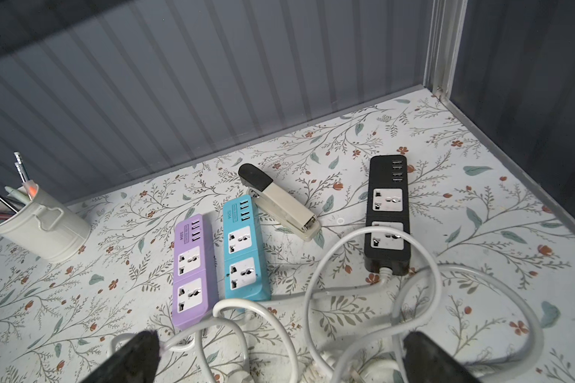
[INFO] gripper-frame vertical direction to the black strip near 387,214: down
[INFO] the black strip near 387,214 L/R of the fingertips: right
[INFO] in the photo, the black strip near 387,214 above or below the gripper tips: above
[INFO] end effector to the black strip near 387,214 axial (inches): 8.2
